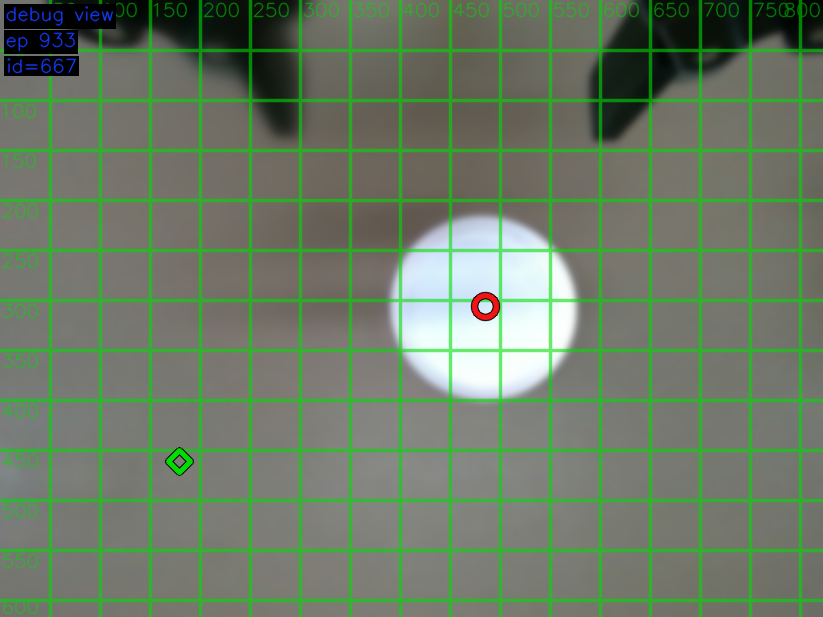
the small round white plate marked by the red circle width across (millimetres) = 186
